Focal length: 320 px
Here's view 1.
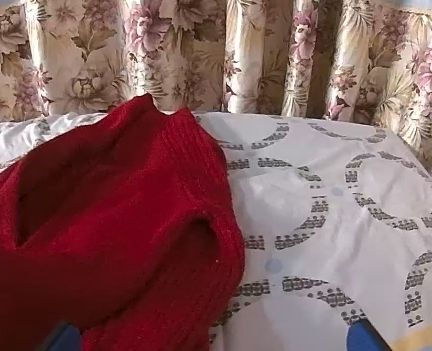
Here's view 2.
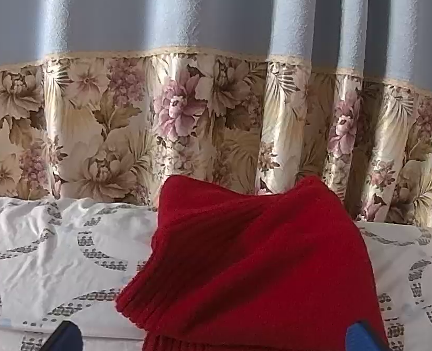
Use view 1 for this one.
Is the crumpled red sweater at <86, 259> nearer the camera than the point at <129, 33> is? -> yes
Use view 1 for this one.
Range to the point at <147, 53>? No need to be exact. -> 59 cm
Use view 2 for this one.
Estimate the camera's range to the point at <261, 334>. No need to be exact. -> 21 cm
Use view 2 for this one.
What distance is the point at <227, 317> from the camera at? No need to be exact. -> 21 cm
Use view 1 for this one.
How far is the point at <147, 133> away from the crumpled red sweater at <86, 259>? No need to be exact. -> 24 cm
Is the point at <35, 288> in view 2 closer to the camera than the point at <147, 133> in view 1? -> yes
